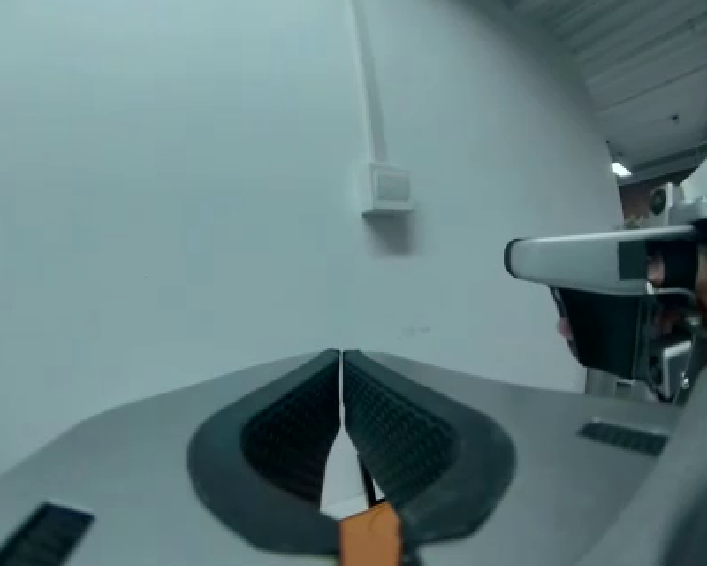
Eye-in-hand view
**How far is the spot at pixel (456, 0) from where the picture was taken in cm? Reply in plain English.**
The spot at pixel (456, 0) sits about 60.8 centimetres away.

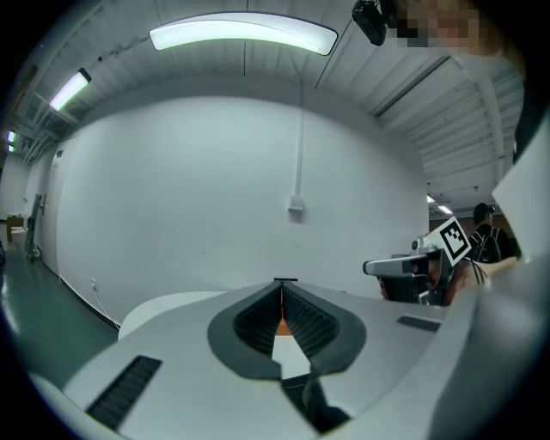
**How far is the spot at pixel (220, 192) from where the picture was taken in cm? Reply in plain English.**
The spot at pixel (220, 192) sits about 74.7 centimetres away.

